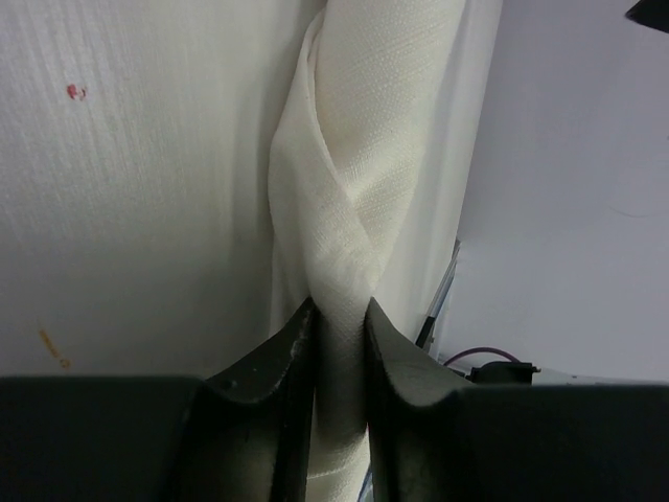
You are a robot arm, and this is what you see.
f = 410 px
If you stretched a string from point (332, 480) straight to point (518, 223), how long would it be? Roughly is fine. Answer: 65 cm.
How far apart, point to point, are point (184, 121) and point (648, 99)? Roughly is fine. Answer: 64 cm.
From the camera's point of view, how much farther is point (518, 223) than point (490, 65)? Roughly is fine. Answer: 10 cm.
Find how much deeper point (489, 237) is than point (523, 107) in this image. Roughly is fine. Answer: 12 cm.
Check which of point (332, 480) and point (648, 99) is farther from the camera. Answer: Point (648, 99).
